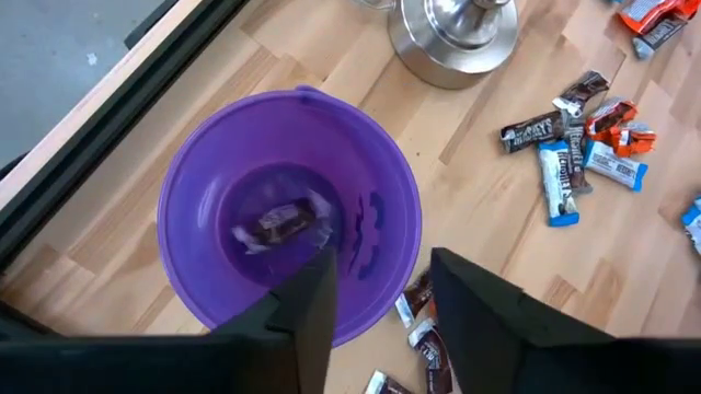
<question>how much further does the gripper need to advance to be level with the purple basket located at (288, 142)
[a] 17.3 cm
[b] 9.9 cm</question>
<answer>a</answer>
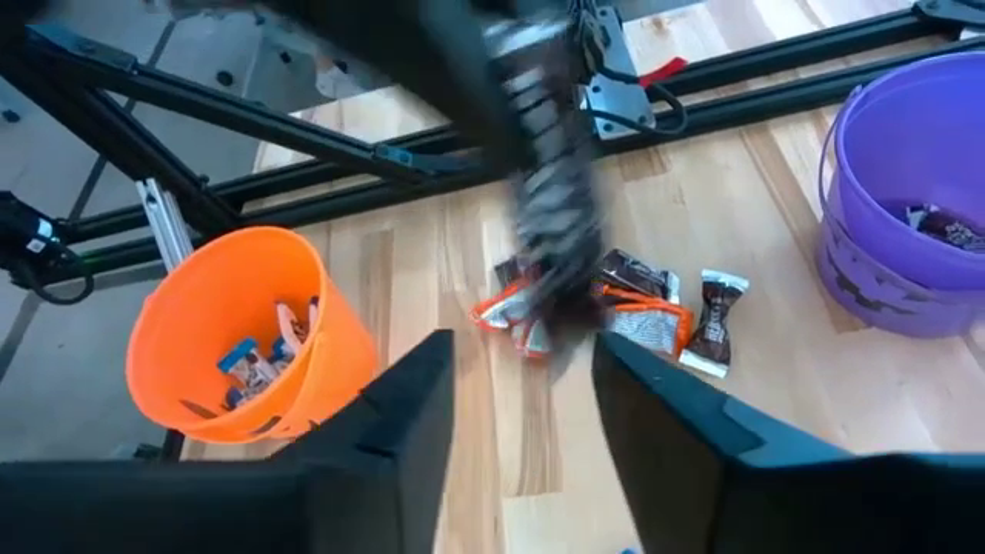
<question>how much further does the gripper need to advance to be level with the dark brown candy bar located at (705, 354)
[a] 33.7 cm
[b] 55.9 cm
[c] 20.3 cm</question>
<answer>c</answer>
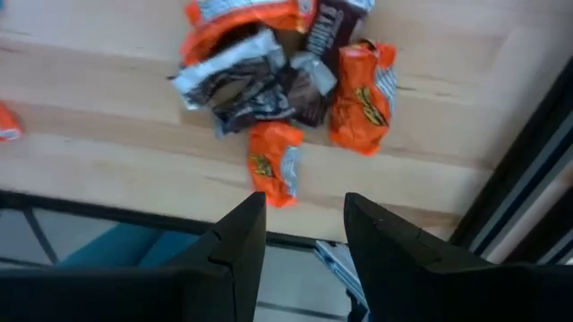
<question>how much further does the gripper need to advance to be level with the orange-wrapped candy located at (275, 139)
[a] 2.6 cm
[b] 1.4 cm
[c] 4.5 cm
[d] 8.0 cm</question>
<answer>d</answer>
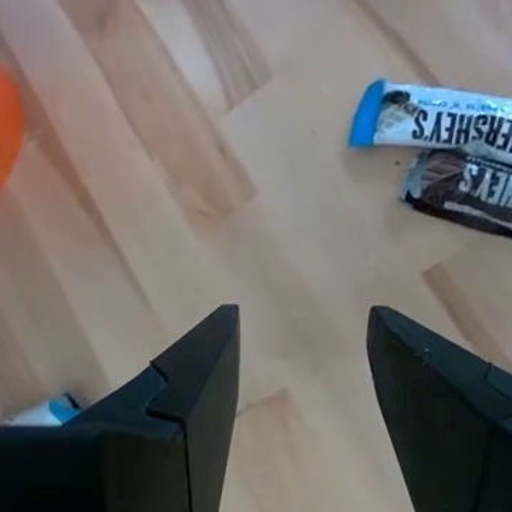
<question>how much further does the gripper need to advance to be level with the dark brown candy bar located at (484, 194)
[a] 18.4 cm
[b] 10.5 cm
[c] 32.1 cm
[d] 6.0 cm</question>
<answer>b</answer>
